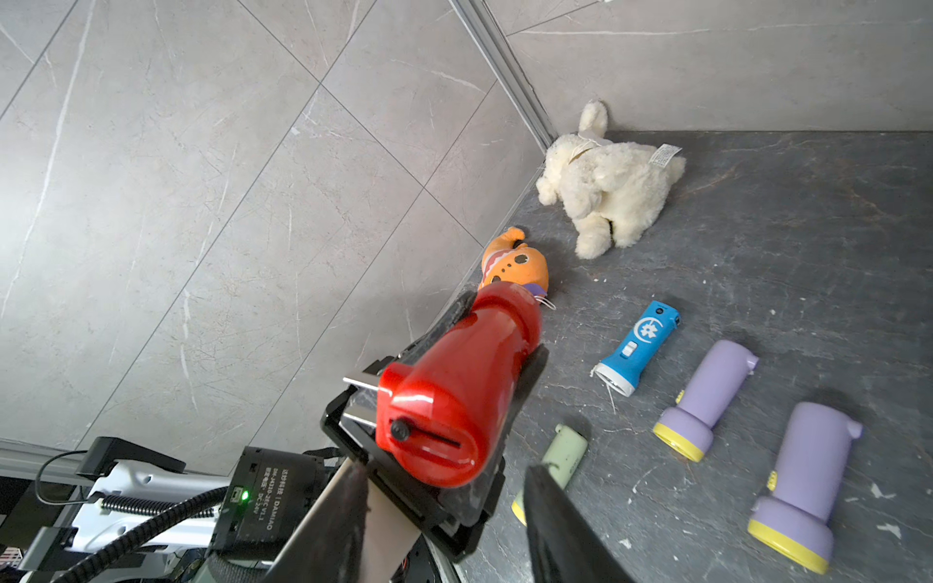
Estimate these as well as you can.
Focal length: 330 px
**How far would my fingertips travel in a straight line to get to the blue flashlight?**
about 36.2 cm

